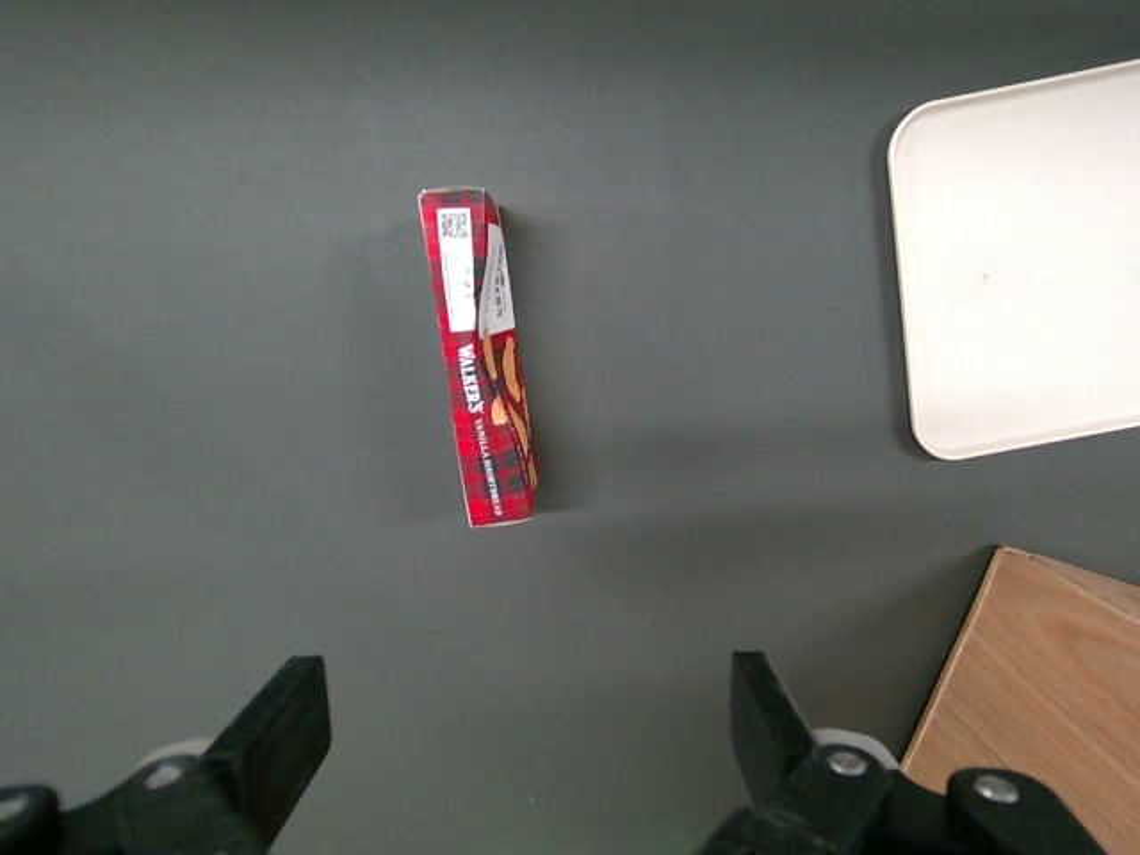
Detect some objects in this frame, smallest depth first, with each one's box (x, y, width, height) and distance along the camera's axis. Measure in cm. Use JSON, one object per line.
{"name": "red plaid cookie box", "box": [419, 187, 119, 340], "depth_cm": 41.5}
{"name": "brown wooden block", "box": [903, 547, 237, 306], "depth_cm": 48.5}
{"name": "white tray", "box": [889, 61, 251, 399], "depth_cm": 50.7}

